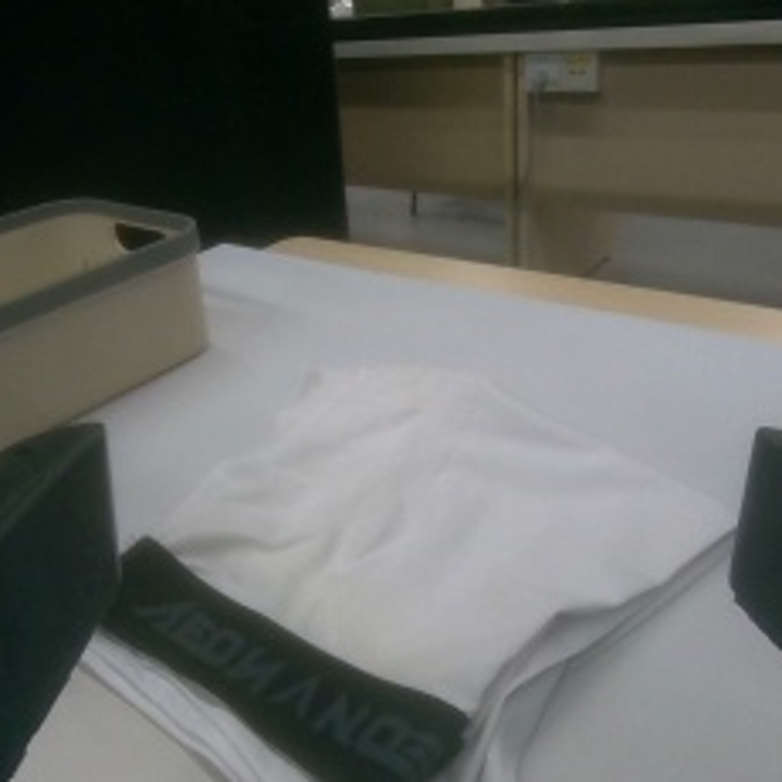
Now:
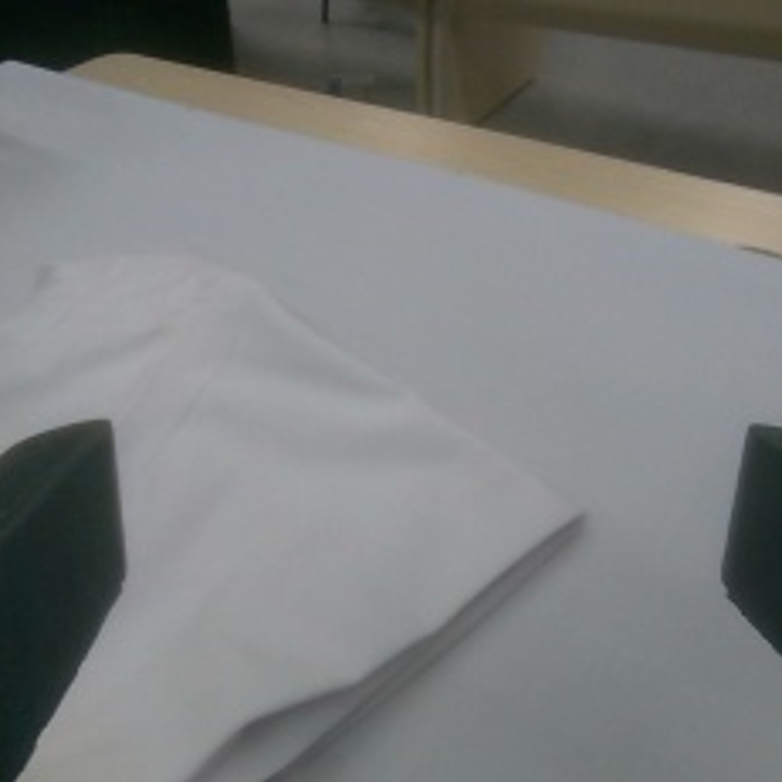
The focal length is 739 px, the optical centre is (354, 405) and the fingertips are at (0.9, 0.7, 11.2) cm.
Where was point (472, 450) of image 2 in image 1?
[659, 482]
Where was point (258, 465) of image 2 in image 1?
[506, 493]
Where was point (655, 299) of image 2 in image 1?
[775, 388]
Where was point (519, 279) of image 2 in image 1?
[666, 375]
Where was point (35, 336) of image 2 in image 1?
[317, 417]
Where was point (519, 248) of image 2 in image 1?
[662, 355]
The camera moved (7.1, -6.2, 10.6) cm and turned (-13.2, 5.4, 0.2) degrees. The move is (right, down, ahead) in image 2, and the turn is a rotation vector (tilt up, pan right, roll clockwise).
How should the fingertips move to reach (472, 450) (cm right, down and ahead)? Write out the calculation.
Same point in image 1: (659, 482)
Lens distortion: small
Corrected for the turn = (659, 482) rotated by (13.2, -5.4, -0.2) degrees = (581, 310)
Parallax in y = 310 - 450 = -140 px
Pixels from centre = 310 - 405 = -95 px
Depth = (focal length * move down - pixels from centre * move ahead) / parallax = (739 * (-6.2) - (-95) * 10.6) / (-140) = (-4581.8 - (-1007)) / (-140) = -3574.8 / (-140) = 25.5 cm
Right of the camera = (x - centre x) * depth / focal length = (472 - 354) * 25.5 / 739 = 4.1 cm
Down from the camera = (y - centre y) * depth / focal length = (450 - 405) * 25.5 / 739 = 1.6 cm
From the fingertips = (right, down, depth) - fingertips = (4.1, 1.6, 25.5) - (0.9, 0.7, 11.2) = (3.2, 0.9, 14.3) cm
Would closing now pinch that exact spot? no
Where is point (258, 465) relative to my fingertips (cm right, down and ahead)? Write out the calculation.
Same point in image 1: (506, 493)
Lens distortion: small
Corrected for the turn = (506, 493) rotated by (13.2, -5.4, -0.2) degrees = (434, 321)
Parallax in x = 434 - 258 = 176 px
Pixels from centre = 434 - 354 = 80 px
Depth = (focal length * move right - pixels from centre * move ahead) / parallax = (739 * 7.1 - 80 * 10.6) / 176 = (5246.9 - 848) / 176 = 4398.9 / 176 = 25.0 cm
Right of the camera = (x - centre x) * depth / focal length = (258 - 354) * 25.0 / 739 = -3.2 cm
Down from the camera = (y - centre y) * depth / focal length = (465 - 405) * 25.0 / 739 = 2.0 cm
From the fingertips = (right, down, depth) - fingertips = (-3.2, 2.0, 25.0) - (0.9, 0.7, 11.2) = (-4.1, 1.3, 13.8) cm
Would closing now pinch that exact spot? no
